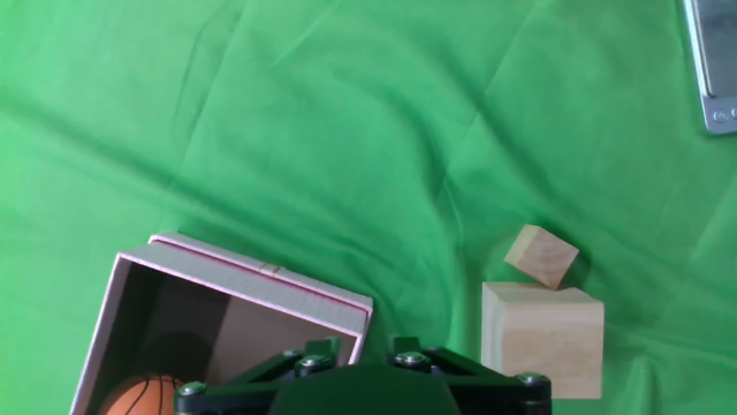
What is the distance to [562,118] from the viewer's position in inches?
14.47

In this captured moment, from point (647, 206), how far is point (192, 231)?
32.1 cm

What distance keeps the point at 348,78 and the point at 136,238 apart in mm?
187

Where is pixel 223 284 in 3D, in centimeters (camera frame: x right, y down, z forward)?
(-8.5, 4.7, 29.9)

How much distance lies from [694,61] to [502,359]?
242 millimetres

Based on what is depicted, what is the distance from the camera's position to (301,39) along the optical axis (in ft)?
1.200

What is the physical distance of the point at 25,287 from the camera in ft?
1.209

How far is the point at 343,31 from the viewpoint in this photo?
1.199ft

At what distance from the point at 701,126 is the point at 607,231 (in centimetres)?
9.9

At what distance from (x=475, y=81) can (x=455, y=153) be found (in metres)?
0.053

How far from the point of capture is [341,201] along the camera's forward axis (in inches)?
14.50

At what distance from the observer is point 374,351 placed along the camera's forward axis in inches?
14.56

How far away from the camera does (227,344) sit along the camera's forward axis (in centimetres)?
36.6

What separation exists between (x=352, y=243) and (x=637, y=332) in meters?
0.210

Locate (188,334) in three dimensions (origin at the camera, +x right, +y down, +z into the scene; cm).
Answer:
(-12.9, 9.2, 36.6)

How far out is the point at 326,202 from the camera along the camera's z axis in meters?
0.368

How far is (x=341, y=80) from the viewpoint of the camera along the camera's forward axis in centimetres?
36.7

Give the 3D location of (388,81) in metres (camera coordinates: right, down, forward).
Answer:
(0.012, -0.086, 0.367)
